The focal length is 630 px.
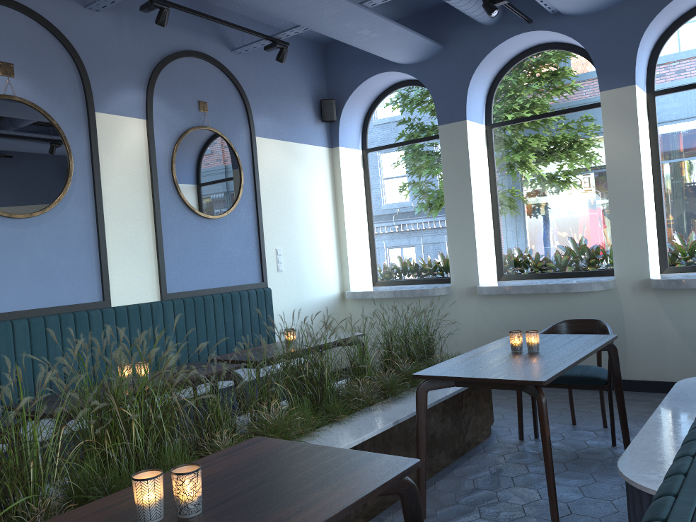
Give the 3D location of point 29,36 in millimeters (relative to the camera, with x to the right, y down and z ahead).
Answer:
(-2292, -1615, 4494)

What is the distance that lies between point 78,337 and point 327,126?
3888 mm

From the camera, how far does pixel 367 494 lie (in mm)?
1690

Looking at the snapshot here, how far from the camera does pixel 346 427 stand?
3398 mm

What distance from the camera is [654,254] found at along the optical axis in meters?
5.68

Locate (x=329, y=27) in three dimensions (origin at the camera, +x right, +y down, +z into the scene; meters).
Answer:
(-0.16, -2.02, 5.42)

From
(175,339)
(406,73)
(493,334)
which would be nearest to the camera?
(175,339)

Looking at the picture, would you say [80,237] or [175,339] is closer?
[80,237]

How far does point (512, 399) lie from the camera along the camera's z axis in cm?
564

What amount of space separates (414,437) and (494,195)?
371 cm

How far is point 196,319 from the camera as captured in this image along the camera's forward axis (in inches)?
216

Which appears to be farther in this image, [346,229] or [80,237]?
[346,229]

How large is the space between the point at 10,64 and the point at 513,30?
4.38m

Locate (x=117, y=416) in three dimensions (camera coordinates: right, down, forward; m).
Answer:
(-0.97, 0.65, 2.63)

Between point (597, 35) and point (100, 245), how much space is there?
15.1 feet

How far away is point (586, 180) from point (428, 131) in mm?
1863

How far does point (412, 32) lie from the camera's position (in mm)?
5923

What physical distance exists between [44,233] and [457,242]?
12.7ft

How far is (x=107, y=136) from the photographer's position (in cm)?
496

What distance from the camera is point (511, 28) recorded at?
6055 mm

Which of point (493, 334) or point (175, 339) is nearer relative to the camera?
point (175, 339)

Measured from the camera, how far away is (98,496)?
90.5 inches

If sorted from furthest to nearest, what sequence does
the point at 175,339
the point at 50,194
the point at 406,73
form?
the point at 406,73
the point at 175,339
the point at 50,194
